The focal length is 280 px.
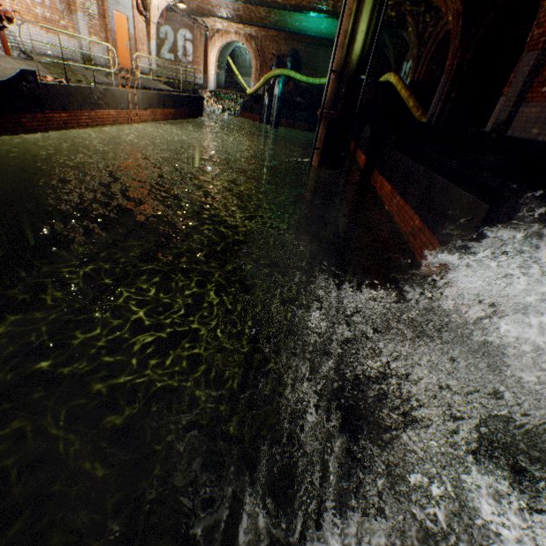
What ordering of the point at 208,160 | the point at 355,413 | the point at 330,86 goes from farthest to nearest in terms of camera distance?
1. the point at 208,160
2. the point at 330,86
3. the point at 355,413

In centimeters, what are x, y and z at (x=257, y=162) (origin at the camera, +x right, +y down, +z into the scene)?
(-134, -961, 2460)

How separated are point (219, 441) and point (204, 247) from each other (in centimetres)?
844

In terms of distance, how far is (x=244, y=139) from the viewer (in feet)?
78.2

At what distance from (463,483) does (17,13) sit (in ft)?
51.1

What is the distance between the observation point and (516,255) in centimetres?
247

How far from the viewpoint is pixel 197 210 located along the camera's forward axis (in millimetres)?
15257

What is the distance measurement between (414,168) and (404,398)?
4099 millimetres

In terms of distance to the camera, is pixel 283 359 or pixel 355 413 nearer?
pixel 355 413

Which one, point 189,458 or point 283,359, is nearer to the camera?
point 189,458

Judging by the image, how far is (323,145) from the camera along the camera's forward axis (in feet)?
31.2

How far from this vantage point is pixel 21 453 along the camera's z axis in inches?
197

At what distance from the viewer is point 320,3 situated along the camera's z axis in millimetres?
12901

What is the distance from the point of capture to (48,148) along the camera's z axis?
8.47 meters

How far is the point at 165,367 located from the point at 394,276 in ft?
18.6

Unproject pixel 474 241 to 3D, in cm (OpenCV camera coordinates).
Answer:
(220, -34, 308)

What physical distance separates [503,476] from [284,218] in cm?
1503

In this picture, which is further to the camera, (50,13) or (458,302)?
(50,13)

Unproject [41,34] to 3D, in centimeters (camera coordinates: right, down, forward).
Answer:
(-799, -823, 980)

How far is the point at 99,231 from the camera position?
10674mm

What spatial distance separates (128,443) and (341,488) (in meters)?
3.93

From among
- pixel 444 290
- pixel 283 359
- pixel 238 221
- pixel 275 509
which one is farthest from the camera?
pixel 238 221

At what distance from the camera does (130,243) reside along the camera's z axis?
11039 mm
